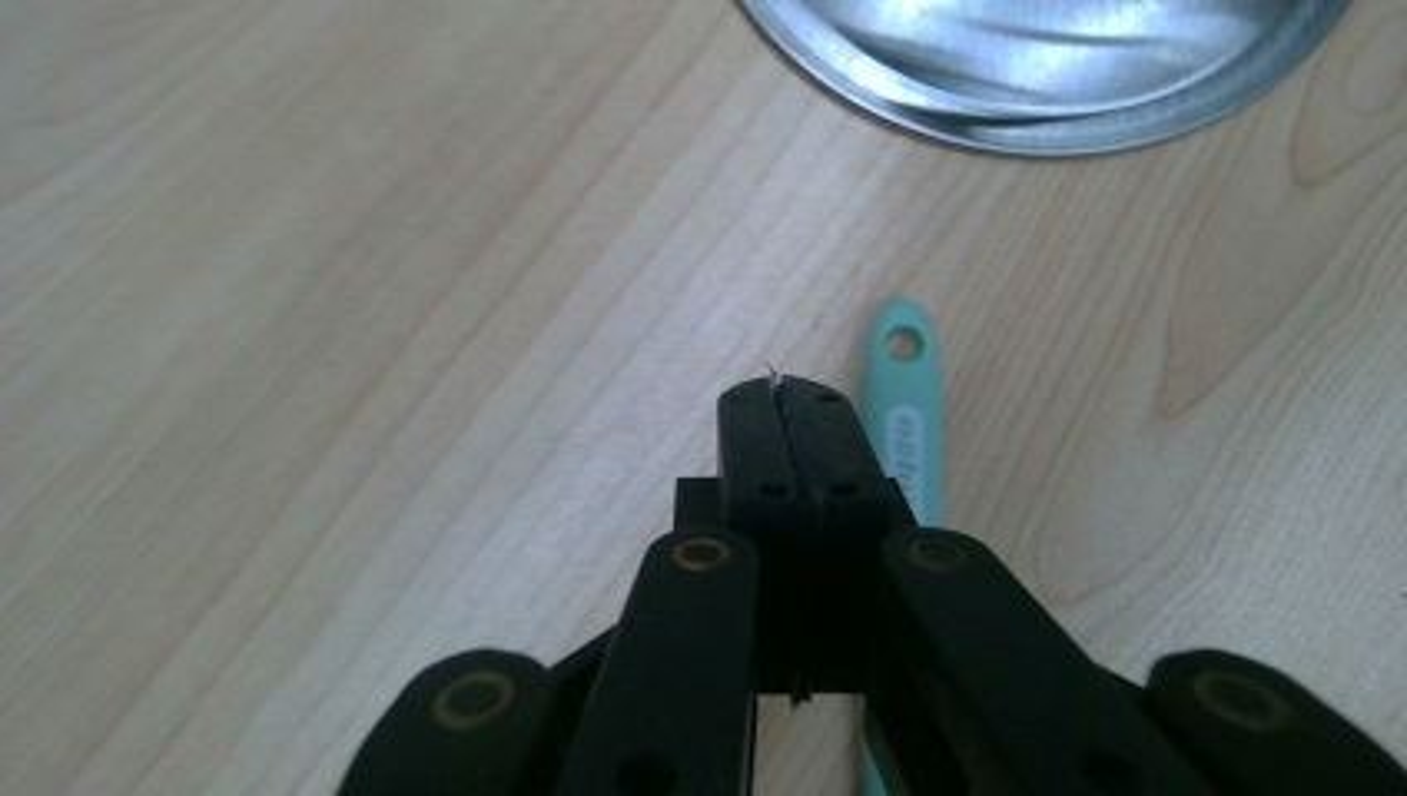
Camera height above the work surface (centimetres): 14
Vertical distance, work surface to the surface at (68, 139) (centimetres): 0
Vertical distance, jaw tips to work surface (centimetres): 3
